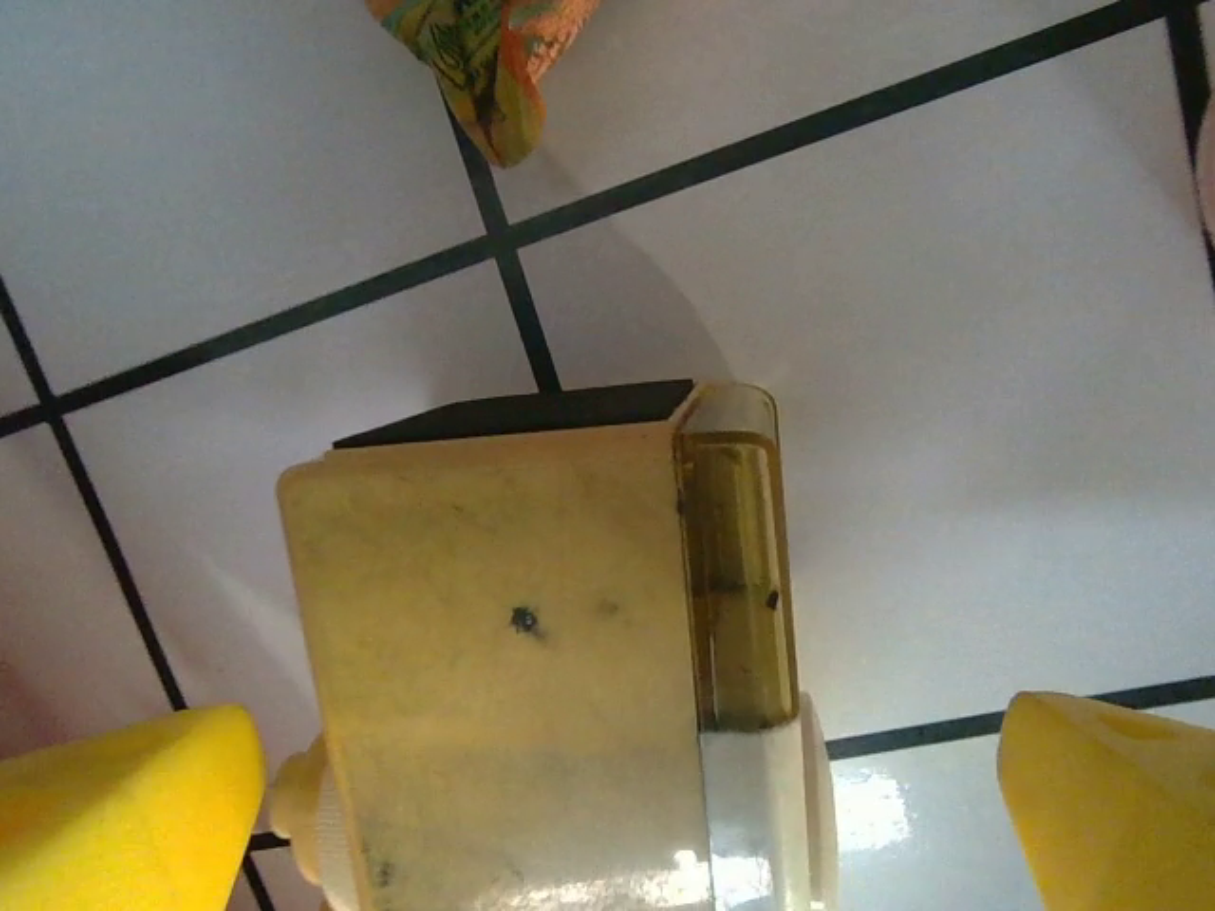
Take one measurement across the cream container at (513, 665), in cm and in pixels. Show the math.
Physical span ≈ 5.7 cm
Edges: (308, 646), (794, 646)
Span in the image = 794 - 308 = 486 px
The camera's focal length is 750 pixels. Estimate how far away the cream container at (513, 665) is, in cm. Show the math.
Distance = focal length × physical span / span in the image = 750 × 5.7 / 486 = 8.8 cm
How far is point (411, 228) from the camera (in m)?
0.126
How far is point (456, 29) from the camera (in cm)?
9.4
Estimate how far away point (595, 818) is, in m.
0.088
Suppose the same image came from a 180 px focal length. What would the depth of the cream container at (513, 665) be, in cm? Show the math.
Distance = focal length × physical span / span in the image = 180 × 5.7 / 486 = 2.1 cm
